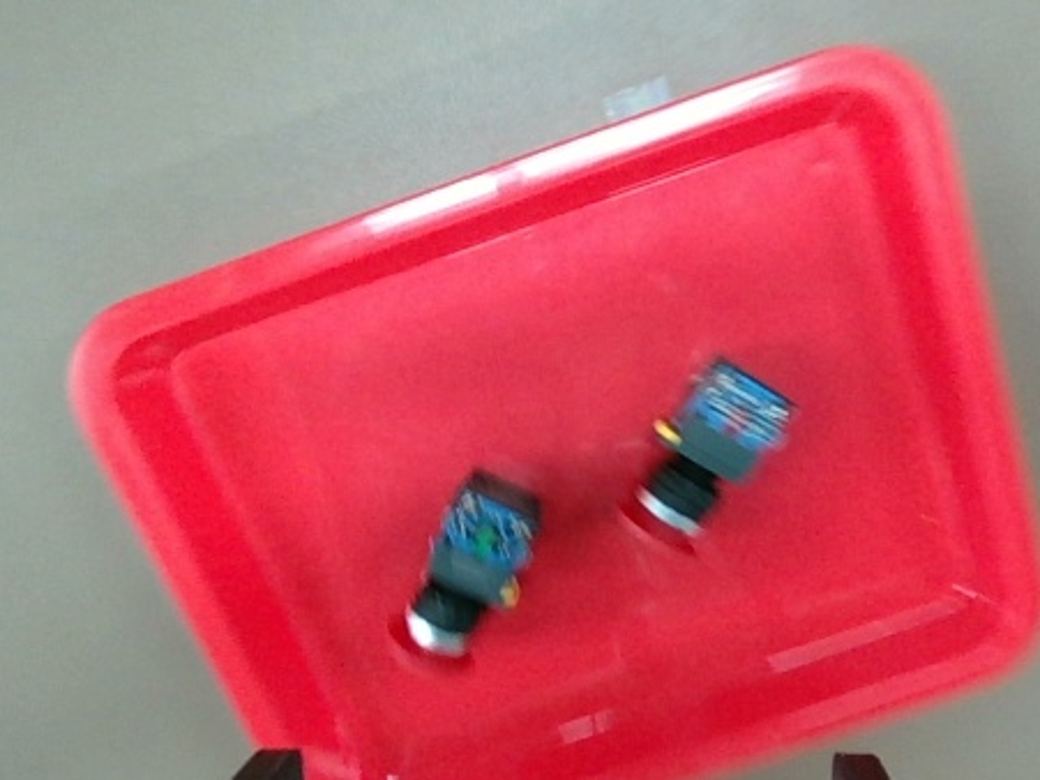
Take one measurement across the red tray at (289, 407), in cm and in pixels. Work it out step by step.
True size ≈ 32.9 cm
Opposite edges: (190, 619), (989, 336)
Apparent size = sqrt((989 - 190)^2 + (619 - 336)^2) = 848 px
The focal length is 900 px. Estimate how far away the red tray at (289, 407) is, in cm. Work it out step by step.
Distance from the camera = focal length * true size / apparent size = 900 * 32.9 / 848 = 34.9 cm
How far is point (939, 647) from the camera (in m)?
0.388
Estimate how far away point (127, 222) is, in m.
0.339
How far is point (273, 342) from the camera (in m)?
0.354
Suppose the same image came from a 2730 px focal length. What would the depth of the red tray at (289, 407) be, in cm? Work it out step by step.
Distance from the camera = focal length * true size / apparent size = 2730 * 32.9 / 848 = 105.9 cm
